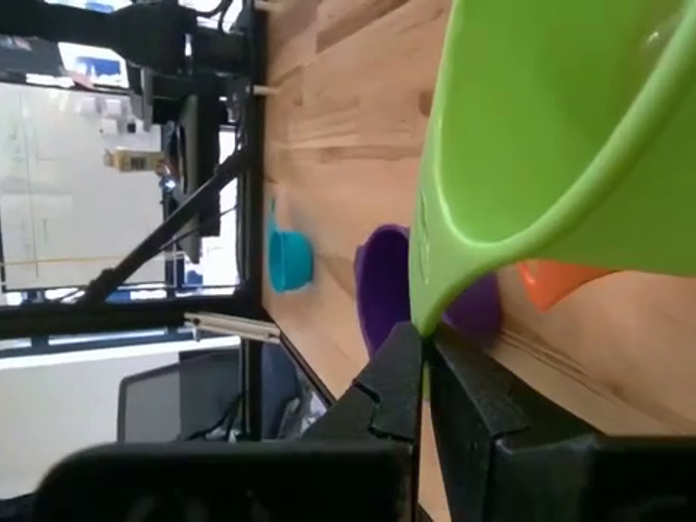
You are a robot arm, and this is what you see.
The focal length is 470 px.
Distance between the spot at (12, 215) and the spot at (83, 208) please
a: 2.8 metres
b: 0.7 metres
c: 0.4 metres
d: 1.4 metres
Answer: c
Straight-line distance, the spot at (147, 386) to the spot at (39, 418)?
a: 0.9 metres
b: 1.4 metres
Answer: b
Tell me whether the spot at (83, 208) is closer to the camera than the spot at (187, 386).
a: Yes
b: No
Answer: b
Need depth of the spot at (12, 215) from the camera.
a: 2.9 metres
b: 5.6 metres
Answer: a
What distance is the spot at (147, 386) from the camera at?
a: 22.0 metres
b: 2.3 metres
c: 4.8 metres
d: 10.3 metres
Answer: b
